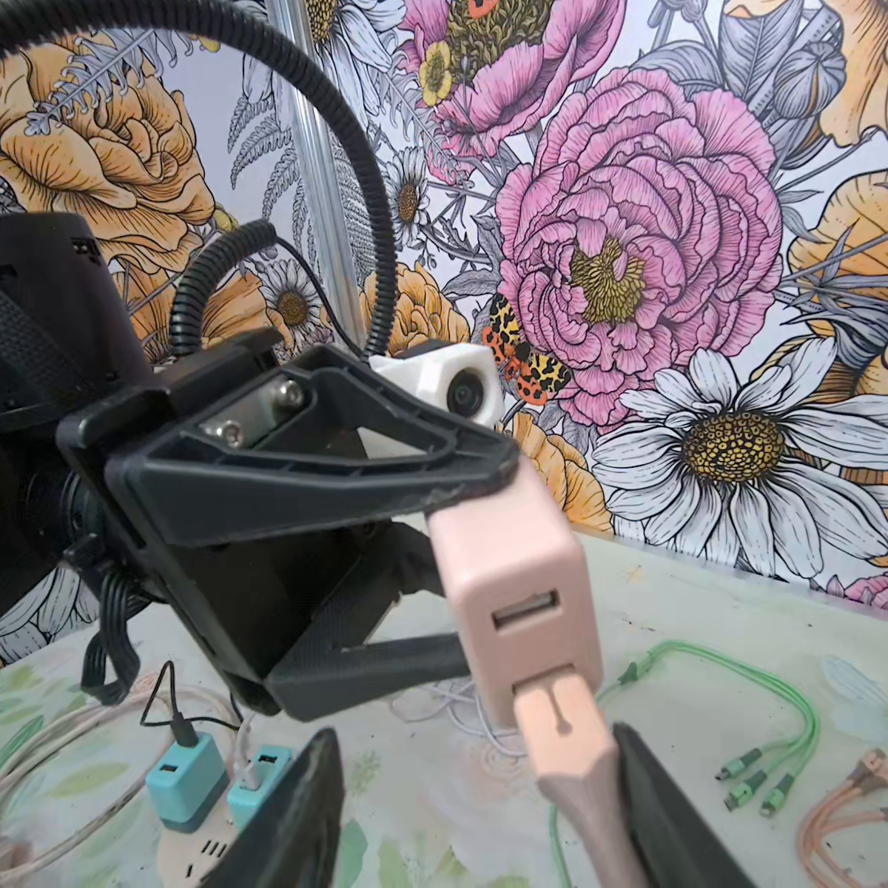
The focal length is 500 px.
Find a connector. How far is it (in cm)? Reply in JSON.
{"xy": [562, 731], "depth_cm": 8.8}
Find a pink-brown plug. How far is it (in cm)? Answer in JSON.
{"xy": [508, 585], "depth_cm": 8.8}
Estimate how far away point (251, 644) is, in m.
0.138
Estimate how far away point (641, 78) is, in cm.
50.7
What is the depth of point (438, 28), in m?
0.638
